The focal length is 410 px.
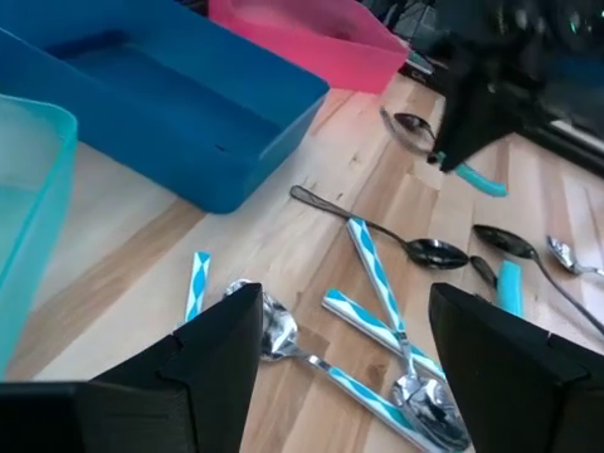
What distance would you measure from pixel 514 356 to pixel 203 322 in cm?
5.7

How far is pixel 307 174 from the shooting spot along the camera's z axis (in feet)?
1.344

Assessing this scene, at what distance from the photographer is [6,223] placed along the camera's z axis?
0.265 metres

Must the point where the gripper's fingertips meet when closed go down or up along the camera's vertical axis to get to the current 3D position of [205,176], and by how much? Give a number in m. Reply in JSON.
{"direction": "up", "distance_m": 0.057}

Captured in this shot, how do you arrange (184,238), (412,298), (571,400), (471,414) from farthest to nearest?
(412,298)
(184,238)
(471,414)
(571,400)

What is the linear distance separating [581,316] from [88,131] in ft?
1.562

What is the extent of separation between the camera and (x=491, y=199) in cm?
49.5

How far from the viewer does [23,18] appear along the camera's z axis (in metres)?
0.348

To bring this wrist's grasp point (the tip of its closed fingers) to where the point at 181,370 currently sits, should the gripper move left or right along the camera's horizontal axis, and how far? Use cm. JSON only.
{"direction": "left", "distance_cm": 3.0}

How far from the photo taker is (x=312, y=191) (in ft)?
1.285

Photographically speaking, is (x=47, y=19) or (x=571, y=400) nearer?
(x=571, y=400)

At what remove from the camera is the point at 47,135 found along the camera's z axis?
279 millimetres

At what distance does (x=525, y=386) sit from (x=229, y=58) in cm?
43.6

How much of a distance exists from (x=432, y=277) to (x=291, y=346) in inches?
6.36

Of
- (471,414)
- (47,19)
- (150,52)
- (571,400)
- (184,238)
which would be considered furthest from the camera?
(150,52)

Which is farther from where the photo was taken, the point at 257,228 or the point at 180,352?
the point at 257,228

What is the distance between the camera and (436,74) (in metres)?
0.682

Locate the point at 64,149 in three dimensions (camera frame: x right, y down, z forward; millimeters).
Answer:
(-139, -45, 239)

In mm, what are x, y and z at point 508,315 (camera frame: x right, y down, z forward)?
(43, 18, 83)

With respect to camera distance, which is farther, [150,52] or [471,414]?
[150,52]

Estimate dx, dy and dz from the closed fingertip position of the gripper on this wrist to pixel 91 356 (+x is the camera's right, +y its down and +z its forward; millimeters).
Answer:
(-129, 52, 117)

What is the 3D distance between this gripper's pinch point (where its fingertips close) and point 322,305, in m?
0.192

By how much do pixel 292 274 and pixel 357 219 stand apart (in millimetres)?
90

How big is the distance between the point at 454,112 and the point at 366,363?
210mm

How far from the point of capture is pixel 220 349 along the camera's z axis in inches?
2.78

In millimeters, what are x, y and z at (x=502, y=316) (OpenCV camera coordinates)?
(41, 19, 83)

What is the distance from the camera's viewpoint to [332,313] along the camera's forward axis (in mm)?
299
